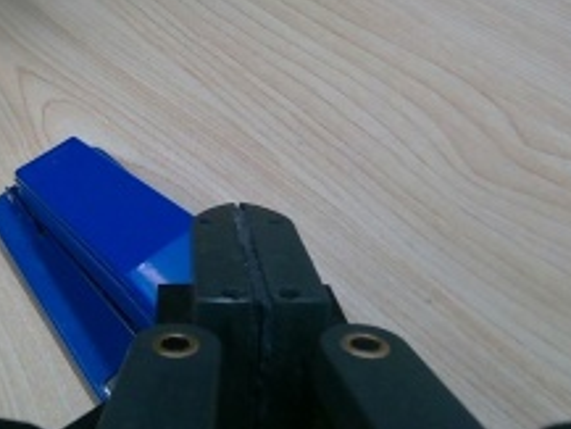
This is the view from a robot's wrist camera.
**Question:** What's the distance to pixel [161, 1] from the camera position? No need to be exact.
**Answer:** 28 cm

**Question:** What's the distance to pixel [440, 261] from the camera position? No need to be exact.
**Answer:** 19 cm

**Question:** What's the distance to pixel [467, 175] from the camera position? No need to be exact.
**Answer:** 21 cm

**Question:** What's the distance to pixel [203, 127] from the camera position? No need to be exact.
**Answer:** 22 cm

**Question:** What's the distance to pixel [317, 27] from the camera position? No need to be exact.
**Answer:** 26 cm

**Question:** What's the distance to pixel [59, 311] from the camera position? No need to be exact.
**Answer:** 16 cm

